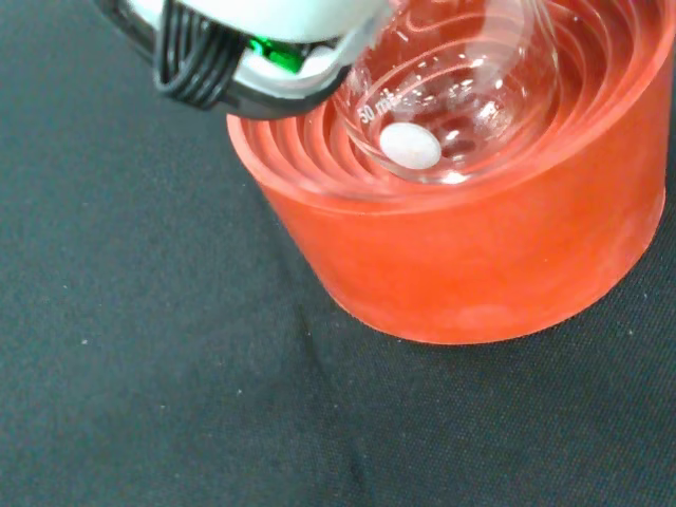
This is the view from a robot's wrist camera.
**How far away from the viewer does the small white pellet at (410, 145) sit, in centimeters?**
14.0 cm

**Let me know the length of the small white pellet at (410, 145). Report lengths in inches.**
0.5 in

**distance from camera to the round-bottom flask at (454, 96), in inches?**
5.5 in

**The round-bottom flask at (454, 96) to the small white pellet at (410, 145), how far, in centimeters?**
1.4 cm

